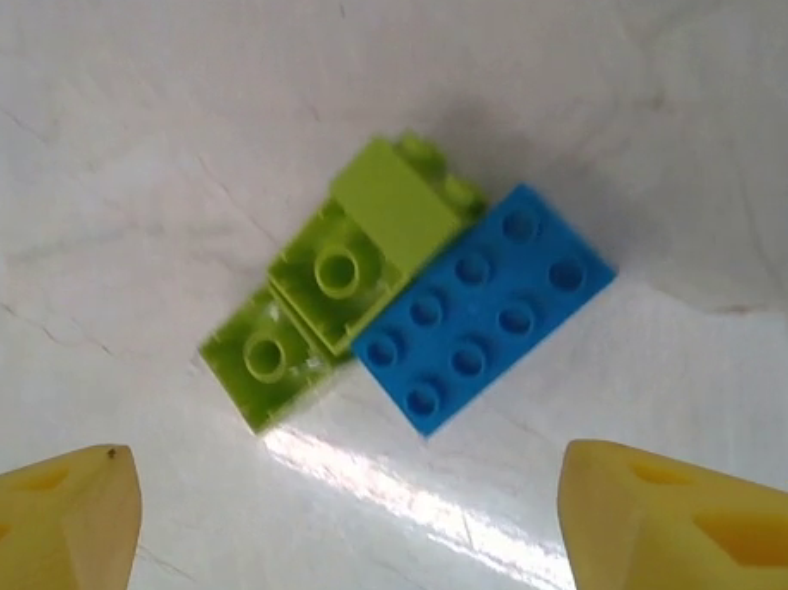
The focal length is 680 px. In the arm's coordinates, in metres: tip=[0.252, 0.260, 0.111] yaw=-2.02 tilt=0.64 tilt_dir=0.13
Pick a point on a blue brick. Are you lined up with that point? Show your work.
Blue brick: pixel (518, 274)
Spot straight below the gripper: (470, 382)
Gap right in the image ≈ 0.013 m
Gap up in the image ≈ 0.026 m
Image right, in the arm's axes = (cos(yaw), sin(yaw)) = (cos(-2.02), sin(-2.02)) = (-0.434, -0.901)
Image up, in the arm's axes = (-sin(yaw), cos(yaw)) = (0.901, -0.434)
Move = gap right * image right + gap up * image up = 0.013 * (-0.434, -0.901) + 0.026 * (0.901, -0.434) = (0.018, -0.023) m
Goal = tip + move = (0.252, 0.260) + (0.018, -0.023) = (0.270, 0.237) m
Length of the move = sqrt(0.018^2 + (-0.023)^2) = 0.029 m
Lined up (within 0.02 m)? 0.029 >= 0.02, so no
